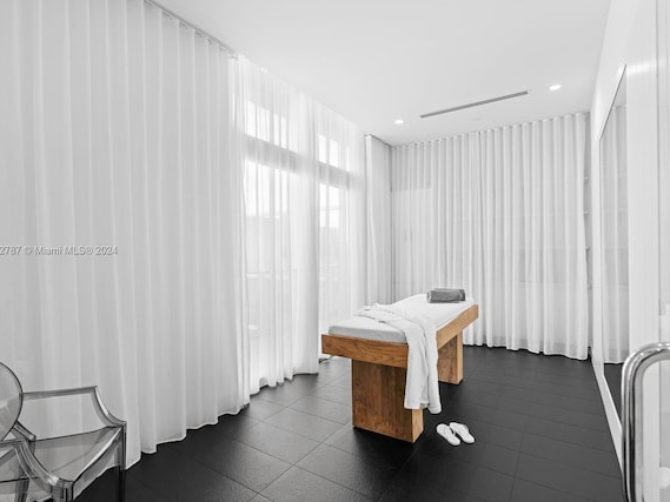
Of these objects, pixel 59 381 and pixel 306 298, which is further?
pixel 306 298

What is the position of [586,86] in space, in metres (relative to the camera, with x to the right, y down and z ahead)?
(2.44, -1.60, 3.50)

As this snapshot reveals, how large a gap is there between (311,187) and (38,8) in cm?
240

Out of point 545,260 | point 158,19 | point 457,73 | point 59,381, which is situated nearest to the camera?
point 59,381

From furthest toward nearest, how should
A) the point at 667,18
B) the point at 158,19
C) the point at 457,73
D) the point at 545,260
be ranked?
the point at 545,260
the point at 457,73
the point at 158,19
the point at 667,18

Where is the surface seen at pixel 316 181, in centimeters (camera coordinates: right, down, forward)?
(-20, -75, 397)

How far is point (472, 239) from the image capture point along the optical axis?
4.81 meters

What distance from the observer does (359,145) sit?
4868mm

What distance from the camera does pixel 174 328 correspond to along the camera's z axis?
8.41ft

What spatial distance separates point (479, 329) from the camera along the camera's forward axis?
187 inches

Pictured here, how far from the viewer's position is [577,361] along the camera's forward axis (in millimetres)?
4013

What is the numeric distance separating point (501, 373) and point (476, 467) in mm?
1779

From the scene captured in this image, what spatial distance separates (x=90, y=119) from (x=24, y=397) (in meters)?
1.46

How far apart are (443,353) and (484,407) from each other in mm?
634

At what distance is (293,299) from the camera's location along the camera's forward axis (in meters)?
3.82

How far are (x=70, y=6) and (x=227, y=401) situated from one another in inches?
107

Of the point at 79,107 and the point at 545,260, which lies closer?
the point at 79,107

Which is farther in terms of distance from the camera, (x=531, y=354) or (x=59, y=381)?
(x=531, y=354)

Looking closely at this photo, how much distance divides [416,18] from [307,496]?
9.86ft

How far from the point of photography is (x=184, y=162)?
104 inches

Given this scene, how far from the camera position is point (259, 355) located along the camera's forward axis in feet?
11.0

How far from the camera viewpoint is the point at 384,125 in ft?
15.1

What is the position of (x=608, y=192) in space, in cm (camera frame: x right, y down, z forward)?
(192, -41, 254)
